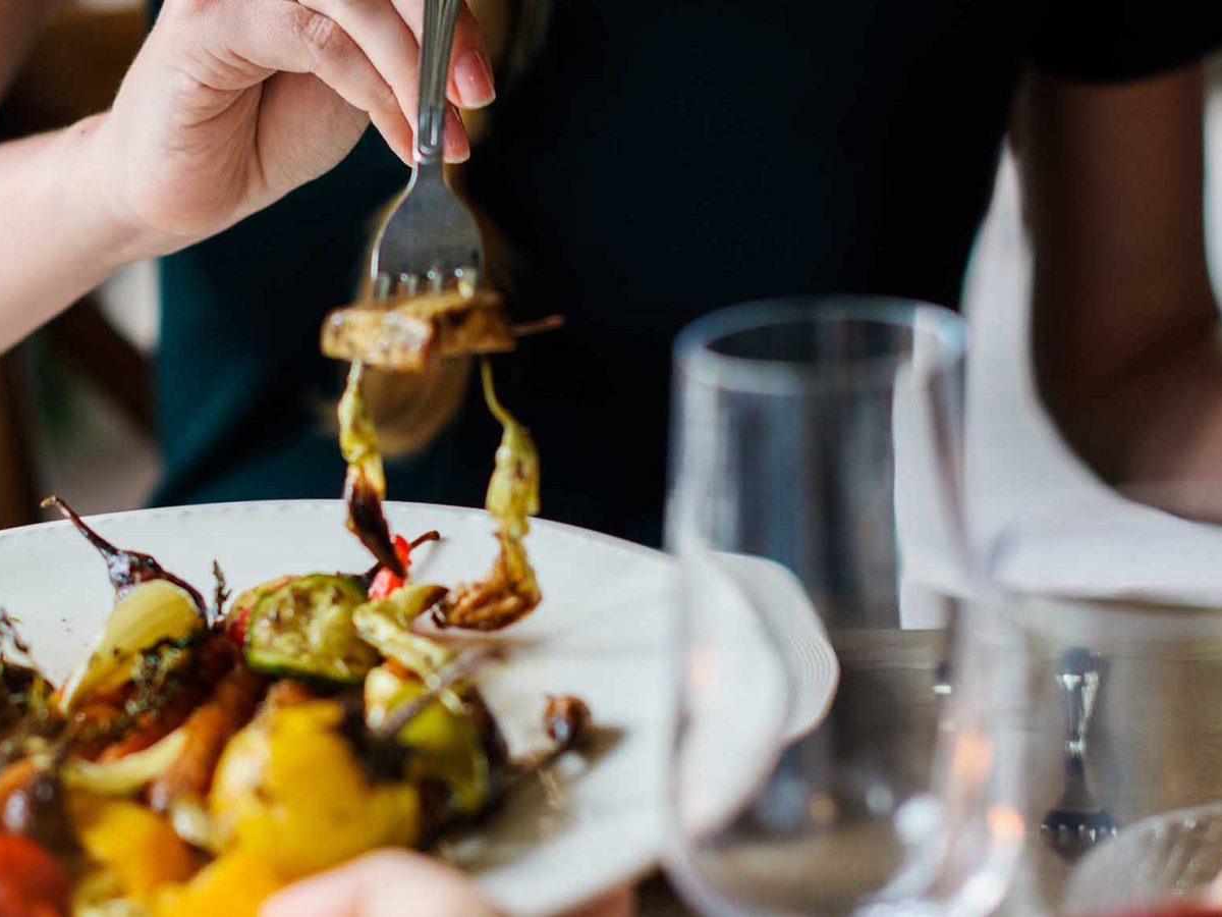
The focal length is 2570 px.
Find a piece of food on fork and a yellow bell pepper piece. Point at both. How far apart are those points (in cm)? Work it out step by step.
Piece of food on fork: at (418, 328), depth ≈ 59.6 cm
Yellow bell pepper piece: at (306, 793), depth ≈ 53.9 cm
Gap in the image plane ≈ 10.2 cm
Depth gap = 59.6 - 53.9 = 5.7 cm
Total distance = sqrt(gap in the image plane^2 + depth gap^2) = sqrt(10.2^2 + 5.7^2) = 11.7 cm
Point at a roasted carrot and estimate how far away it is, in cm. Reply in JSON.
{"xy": [208, 736], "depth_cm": 58.0}
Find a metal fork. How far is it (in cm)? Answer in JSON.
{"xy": [1077, 795], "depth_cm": 56.4}
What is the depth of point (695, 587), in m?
0.466
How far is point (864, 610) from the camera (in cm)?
46.7
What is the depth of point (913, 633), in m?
0.470
